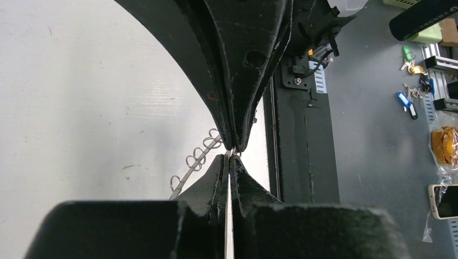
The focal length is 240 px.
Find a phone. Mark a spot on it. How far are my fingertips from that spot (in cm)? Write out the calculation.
Where the fingertips would meet: pixel (229, 160), depth ≈ 14.9 cm
Phone: pixel (443, 192), depth ≈ 56.1 cm
Forward = object depth − fingertip depth = 56.1 − 14.9 = 41.2 cm
Right of the fingertips ≈ 51.3 cm
Down from the fingertips ≈ 13.1 cm
Straight-line distance = √(forward² + right² + down²) = √(41.2² + 51.3² + 13.1²) = 67.1 cm
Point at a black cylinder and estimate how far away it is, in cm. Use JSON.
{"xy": [412, 24], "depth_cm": 60.1}
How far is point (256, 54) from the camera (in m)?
0.086
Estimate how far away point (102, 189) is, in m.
0.328
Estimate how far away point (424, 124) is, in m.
0.611
